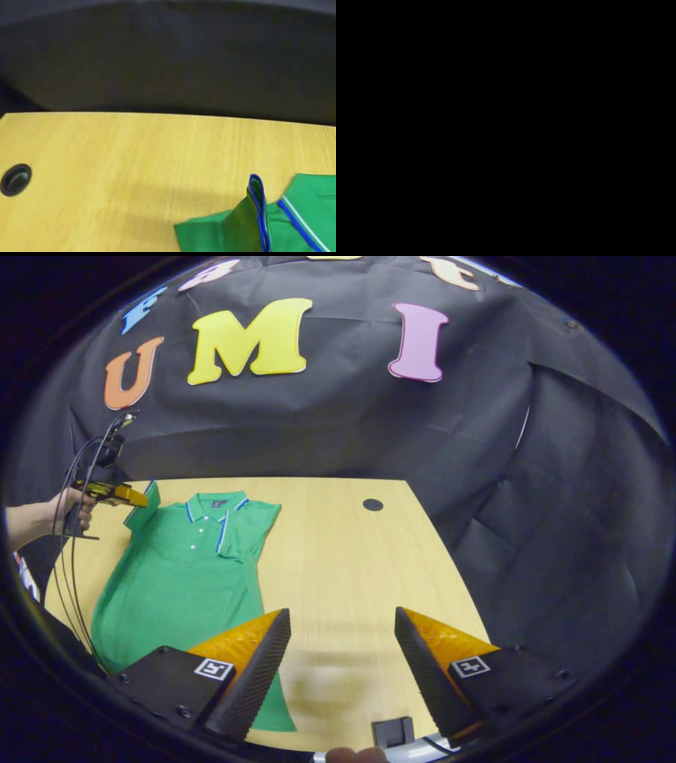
The scene depth at the spot at (221, 89) is 336 mm.
Along the optical axis, the spot at (102, 75) is offset behind the spot at (251, 18) by 96 mm.
Of the spot at (150, 182) and the spot at (282, 208), the one in front from the camera's view is the spot at (282, 208).
From the viewpoint of this photo, the spot at (211, 38) is 292 mm away.
The straight-line distance between the spot at (282, 208) and the spot at (102, 75) is 293 mm.
The distance of the spot at (221, 89) from the spot at (188, 227) is about 196 mm.
